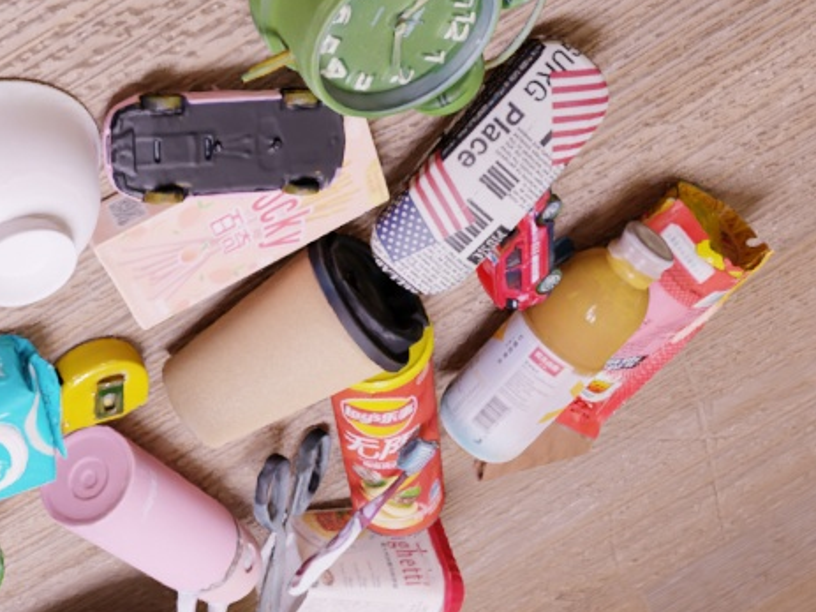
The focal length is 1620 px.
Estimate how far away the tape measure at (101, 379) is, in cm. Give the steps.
Edges: (59, 397), (148, 372)
Real size across the line of sight: about 5.3 cm
Size in pixels = sqrt((148 - 59)^2 + (397 - 372)^2) = 92 px
Depth = focal length * real size / size in pixels = 1620 * 5.3 / 92 = 93.3 cm
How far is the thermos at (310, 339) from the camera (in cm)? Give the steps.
Edges: (190, 434), (390, 276)
Real size across the line of sight: about 14.7 cm
Size in pixels = sqrt((390 - 190)^2 + (434 - 276)^2) = 255 px
Depth = focal length * real size / size in pixels = 1620 * 14.7 / 255 = 93.4 cm
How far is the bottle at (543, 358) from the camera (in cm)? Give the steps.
Edges: (658, 234), (458, 446)
Real size across the line of sight: about 19.0 cm
Size in pixels = sqrt((658 - 458)^2 + (446 - 234)^2) = 291 px
Depth = focal length * real size / size in pixels = 1620 * 19.0 / 291 = 105.8 cm
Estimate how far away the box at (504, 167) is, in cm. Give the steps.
Edges: (583, 54), (399, 284)
Real size across the line of sight: about 16.4 cm
Size in pixels = sqrt((583 - 399)^2 + (284 - 54)^2) = 295 px
Depth = focal length * real size / size in pixels = 1620 * 16.4 / 295 = 90.1 cm
